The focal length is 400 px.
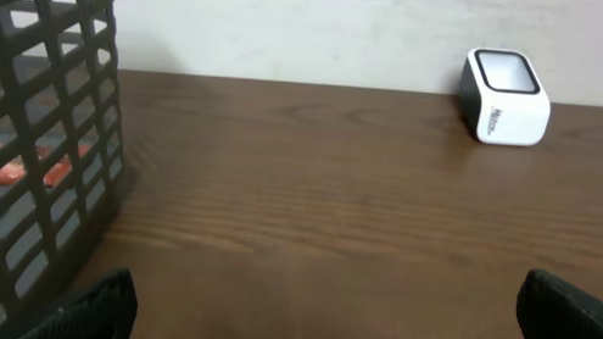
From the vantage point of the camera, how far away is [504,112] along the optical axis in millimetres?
456

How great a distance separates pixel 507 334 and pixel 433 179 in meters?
0.178

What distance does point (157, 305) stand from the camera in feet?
0.932

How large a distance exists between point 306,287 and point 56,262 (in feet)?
0.553

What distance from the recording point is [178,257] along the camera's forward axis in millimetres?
319

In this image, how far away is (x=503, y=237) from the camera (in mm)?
350

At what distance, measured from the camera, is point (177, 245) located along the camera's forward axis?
33.0 centimetres

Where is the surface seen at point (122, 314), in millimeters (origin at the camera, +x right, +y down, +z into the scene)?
(-43, 34, 98)

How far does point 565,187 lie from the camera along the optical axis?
1.356 feet

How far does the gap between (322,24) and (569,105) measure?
1.344ft

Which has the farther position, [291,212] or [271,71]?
[271,71]

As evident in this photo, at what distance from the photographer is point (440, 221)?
1.193ft

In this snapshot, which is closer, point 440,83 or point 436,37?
point 436,37

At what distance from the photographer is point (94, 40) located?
0.259 meters

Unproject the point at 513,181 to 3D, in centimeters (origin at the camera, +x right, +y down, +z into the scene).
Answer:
(23.2, 1.3, 42.0)

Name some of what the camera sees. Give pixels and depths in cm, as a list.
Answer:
- basket wall [16, 114]: 19.7 cm

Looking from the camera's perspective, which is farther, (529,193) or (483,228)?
(529,193)

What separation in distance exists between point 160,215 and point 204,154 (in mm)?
100
